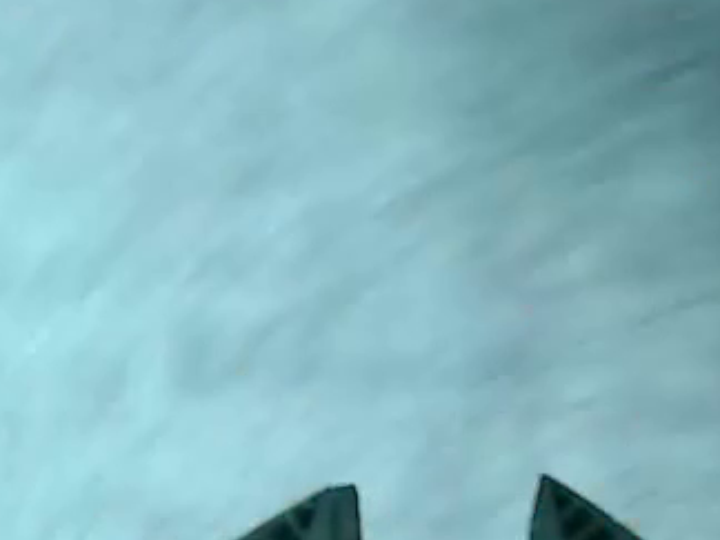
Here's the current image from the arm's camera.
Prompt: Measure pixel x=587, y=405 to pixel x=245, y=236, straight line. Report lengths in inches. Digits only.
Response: 3.4

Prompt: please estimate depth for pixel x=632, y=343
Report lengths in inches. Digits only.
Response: 8.6

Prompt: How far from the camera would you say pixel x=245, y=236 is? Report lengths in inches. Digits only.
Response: 9.0

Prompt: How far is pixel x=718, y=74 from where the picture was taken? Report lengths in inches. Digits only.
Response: 8.3

